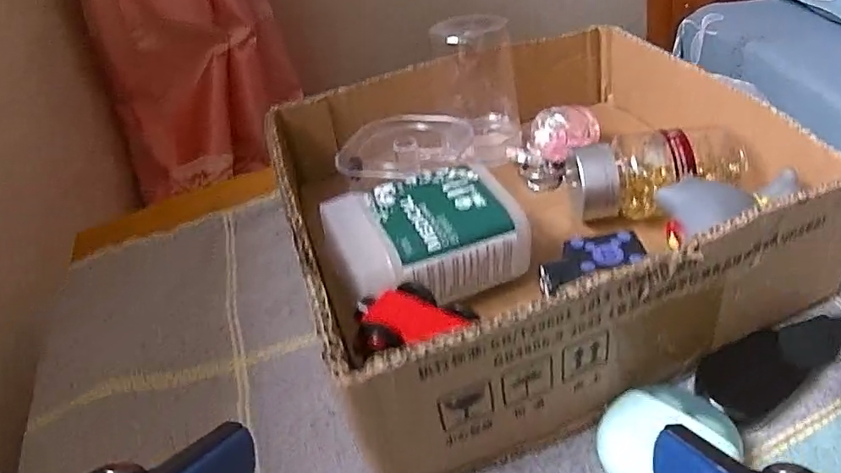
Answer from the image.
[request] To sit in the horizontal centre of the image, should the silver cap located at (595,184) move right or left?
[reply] left
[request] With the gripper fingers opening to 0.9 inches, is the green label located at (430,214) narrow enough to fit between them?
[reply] no
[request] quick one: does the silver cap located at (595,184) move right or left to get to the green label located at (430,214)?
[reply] left
